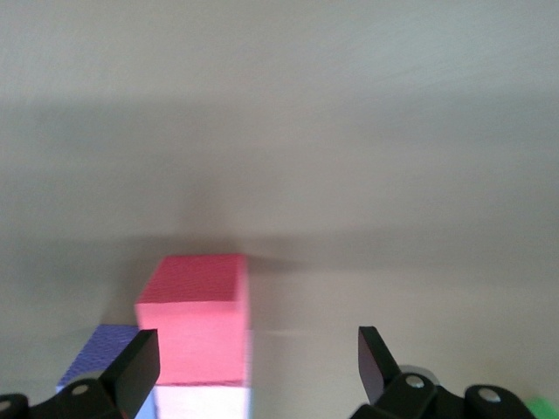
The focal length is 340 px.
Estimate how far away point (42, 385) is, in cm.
28.8
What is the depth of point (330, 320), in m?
0.279
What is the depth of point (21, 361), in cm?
27.9
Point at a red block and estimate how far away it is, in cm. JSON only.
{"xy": [193, 300], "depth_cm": 19.7}
